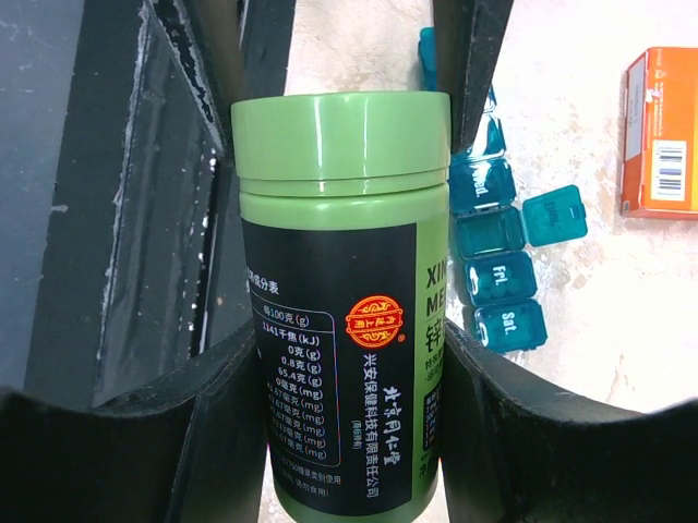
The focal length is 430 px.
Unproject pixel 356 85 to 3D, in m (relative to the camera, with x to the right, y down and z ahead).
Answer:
(-0.001, -0.124, 0.290)

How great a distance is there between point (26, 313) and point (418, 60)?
317mm

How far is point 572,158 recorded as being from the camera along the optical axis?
27.6cm

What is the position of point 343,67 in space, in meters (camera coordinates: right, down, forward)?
(-0.010, -0.138, 0.292)

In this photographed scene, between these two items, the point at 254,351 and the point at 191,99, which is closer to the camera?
the point at 254,351

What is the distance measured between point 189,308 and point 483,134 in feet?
0.719

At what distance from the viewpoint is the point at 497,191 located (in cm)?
25.5

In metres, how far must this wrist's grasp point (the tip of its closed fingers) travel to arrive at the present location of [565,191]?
0.147

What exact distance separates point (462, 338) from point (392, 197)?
0.051 m

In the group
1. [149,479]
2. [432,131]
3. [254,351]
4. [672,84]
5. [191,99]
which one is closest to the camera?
[149,479]

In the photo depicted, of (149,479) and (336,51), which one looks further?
(336,51)

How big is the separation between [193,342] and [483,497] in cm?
24.4

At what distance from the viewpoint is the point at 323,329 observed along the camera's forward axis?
0.292ft

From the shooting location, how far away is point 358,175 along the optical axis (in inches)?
3.11

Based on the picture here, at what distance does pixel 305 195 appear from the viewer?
81 mm

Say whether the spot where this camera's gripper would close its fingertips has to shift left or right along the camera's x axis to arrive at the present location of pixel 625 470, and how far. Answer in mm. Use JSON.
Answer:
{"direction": "right", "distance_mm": 30}

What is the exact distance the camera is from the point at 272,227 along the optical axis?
0.087m

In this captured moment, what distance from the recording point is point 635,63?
0.870ft

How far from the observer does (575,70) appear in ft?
0.915

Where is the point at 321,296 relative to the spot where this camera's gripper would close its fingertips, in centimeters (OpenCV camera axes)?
(-0.6, -1.2, -6.2)

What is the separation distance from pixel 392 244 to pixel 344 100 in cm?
2.8

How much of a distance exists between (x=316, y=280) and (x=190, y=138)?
25.0 centimetres

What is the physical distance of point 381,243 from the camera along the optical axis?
84 mm

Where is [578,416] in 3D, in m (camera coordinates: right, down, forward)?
(0.031, 0.021, 0.061)

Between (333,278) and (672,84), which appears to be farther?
(672,84)

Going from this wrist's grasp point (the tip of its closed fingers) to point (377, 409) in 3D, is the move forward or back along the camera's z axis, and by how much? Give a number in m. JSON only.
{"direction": "back", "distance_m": 0.054}

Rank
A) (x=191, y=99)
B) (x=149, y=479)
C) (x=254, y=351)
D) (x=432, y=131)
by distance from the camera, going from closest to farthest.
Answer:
(x=149, y=479), (x=432, y=131), (x=254, y=351), (x=191, y=99)
